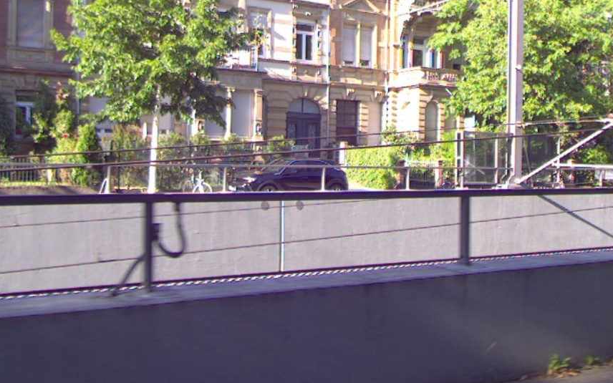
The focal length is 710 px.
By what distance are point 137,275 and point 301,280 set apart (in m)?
3.06

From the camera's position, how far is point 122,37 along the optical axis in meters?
20.6

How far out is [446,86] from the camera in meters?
36.3

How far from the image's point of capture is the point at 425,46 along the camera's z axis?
37813 mm

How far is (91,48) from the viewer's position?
735 inches

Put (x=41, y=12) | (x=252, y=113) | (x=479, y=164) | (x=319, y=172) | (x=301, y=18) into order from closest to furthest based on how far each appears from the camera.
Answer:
(x=319, y=172) → (x=479, y=164) → (x=41, y=12) → (x=252, y=113) → (x=301, y=18)

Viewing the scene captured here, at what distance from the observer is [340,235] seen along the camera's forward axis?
1331 centimetres

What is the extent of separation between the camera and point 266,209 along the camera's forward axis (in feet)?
40.8

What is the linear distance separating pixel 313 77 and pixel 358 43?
3.64m

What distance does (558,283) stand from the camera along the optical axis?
457 centimetres

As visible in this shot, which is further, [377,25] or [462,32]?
[377,25]

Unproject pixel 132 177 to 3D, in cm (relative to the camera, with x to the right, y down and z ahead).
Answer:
(-664, -52, 2674)

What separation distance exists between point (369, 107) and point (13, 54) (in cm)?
1768

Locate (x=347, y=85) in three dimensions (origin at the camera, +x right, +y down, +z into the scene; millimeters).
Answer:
(2104, -5181, 35653)

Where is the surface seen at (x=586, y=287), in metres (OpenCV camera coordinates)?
(1.85, 0.60, 4.70)

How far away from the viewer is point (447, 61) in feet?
129

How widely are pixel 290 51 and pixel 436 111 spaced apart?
8.19 metres

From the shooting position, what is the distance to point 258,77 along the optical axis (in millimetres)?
33158

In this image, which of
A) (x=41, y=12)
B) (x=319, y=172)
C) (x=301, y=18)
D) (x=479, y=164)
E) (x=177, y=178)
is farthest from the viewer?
(x=301, y=18)

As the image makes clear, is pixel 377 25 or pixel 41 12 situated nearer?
pixel 41 12

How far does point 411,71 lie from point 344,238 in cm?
2365

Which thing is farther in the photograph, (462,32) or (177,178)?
(462,32)

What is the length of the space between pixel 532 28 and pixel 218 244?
20.6 metres
